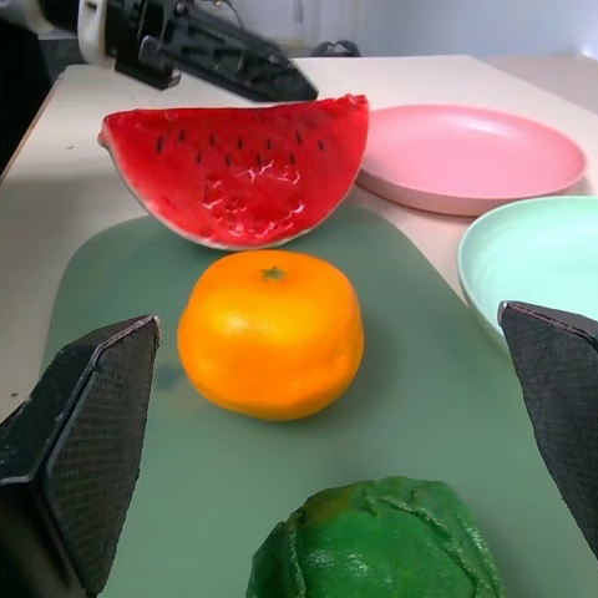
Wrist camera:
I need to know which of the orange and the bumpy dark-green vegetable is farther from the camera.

The more distant is the orange.

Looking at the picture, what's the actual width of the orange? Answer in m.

Looks like 0.068 meters.

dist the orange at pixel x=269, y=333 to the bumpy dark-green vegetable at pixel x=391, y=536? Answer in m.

Best guess: 0.075 meters.

